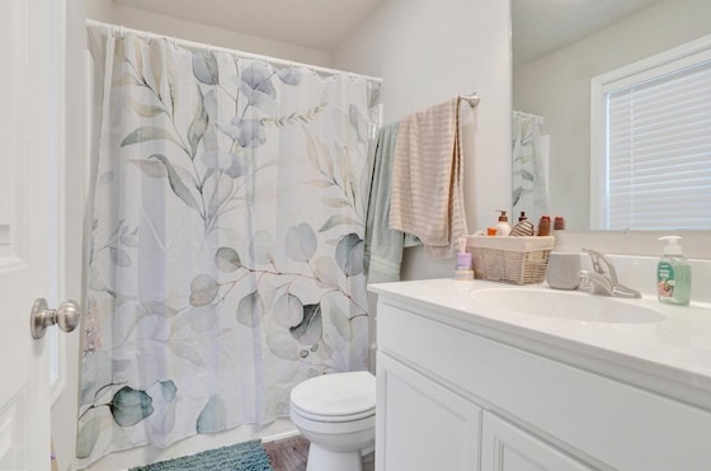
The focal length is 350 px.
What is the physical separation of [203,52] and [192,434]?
1.80 m

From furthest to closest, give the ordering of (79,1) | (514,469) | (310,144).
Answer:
(310,144) → (79,1) → (514,469)

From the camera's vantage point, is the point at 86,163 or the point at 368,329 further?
the point at 368,329

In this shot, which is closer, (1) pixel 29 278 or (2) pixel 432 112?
(1) pixel 29 278

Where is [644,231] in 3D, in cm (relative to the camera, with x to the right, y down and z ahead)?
(80, -1, 98)

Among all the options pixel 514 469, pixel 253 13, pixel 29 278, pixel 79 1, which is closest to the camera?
pixel 29 278

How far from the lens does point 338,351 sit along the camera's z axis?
1.90 metres

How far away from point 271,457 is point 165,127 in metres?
1.61

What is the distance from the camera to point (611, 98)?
1043mm

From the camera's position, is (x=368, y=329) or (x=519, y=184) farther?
(x=368, y=329)

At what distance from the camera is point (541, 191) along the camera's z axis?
123 centimetres

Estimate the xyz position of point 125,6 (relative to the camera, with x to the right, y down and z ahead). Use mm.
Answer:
(-1418, -1405, 2069)

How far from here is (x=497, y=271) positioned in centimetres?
122

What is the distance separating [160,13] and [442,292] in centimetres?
244

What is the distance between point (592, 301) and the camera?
0.96m

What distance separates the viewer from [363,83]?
1.92 metres

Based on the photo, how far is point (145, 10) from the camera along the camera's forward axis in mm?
2115

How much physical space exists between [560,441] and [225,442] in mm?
1611

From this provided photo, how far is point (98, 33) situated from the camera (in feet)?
4.65

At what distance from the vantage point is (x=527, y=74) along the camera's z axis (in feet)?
4.12

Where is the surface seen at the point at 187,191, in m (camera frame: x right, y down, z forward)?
(-0.78, -0.21, 1.57)

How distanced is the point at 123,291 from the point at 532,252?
5.27ft

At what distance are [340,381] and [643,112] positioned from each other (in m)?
1.43
